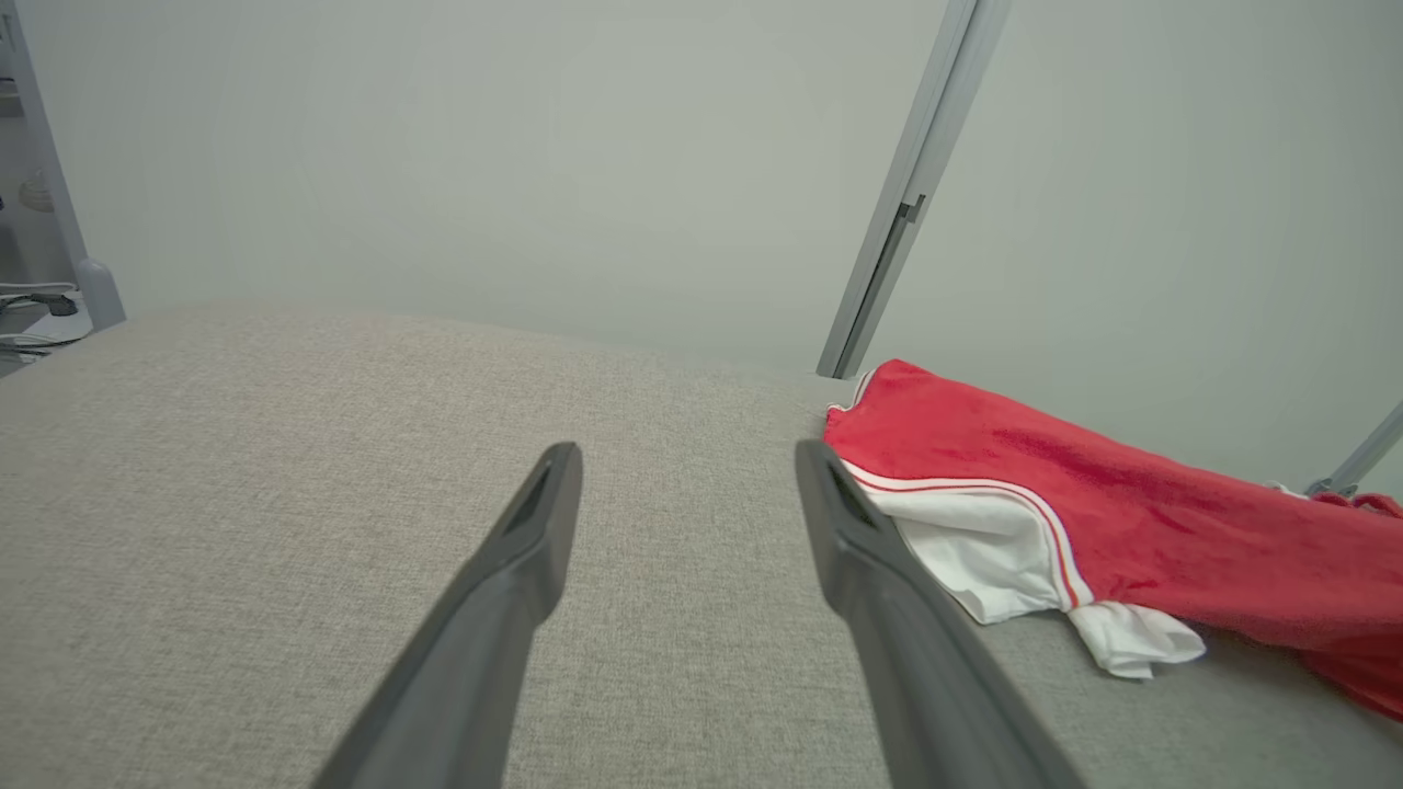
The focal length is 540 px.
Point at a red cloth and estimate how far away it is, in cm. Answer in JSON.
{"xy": [1258, 562], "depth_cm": 23.7}
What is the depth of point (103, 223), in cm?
61.9
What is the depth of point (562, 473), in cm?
9.4
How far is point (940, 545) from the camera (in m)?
0.274
